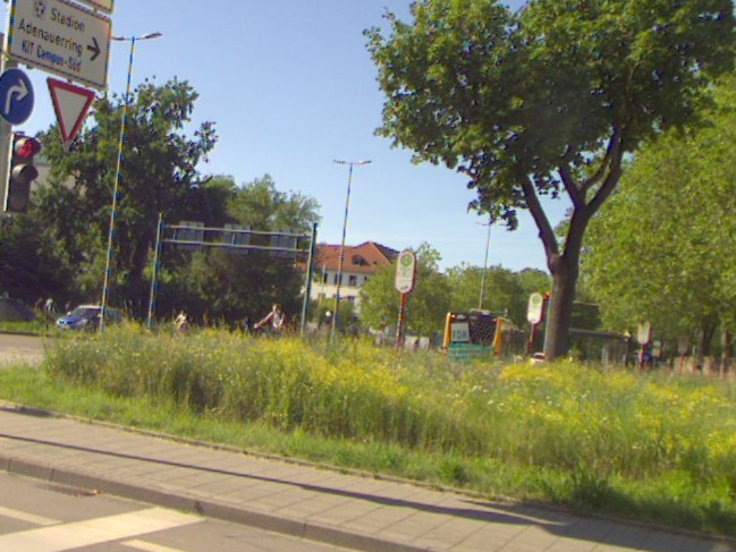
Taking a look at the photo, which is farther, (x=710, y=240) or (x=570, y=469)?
(x=710, y=240)

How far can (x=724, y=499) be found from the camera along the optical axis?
12.3 meters

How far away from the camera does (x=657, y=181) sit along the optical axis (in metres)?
52.5

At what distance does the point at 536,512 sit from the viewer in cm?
1157

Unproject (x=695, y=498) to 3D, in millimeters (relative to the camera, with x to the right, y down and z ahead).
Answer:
(3175, 2163, 12237)

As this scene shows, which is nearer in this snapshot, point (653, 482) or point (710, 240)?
point (653, 482)

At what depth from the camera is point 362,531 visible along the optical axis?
30.5 feet

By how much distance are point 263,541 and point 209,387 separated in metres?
6.28

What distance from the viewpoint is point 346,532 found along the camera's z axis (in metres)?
9.21

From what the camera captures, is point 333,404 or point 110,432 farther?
point 333,404

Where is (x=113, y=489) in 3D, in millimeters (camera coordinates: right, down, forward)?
(-2261, 1846, 9790)

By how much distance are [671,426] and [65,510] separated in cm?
729

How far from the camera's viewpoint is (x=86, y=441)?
12.0 metres

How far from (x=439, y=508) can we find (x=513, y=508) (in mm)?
988

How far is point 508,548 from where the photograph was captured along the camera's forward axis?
955 centimetres

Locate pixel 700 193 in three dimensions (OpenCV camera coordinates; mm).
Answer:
(13003, -3169, 50381)

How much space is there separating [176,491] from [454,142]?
17.5 meters

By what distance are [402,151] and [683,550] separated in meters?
18.8

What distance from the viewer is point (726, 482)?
12.4 m

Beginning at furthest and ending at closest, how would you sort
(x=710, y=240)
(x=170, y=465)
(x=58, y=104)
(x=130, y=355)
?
(x=710, y=240) > (x=130, y=355) > (x=58, y=104) > (x=170, y=465)

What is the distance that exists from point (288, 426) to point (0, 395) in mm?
3926

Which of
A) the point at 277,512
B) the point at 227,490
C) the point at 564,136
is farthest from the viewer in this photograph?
the point at 564,136

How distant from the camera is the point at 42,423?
42.6ft
